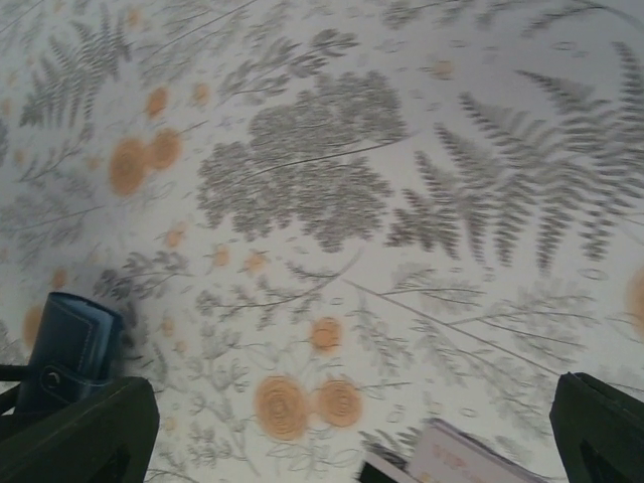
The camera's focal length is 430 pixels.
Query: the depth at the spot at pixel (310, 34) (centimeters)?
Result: It's 27.2 cm away.
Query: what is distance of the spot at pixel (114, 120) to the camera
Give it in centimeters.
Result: It's about 36.0 cm away.
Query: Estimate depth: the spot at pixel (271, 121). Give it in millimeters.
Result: Close to 283 mm.
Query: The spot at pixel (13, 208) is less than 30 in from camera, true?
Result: Yes.
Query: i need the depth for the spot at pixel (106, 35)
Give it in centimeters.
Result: I'd estimate 37.1 cm.
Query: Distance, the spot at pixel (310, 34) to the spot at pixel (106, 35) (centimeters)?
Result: About 20.4 cm apart.
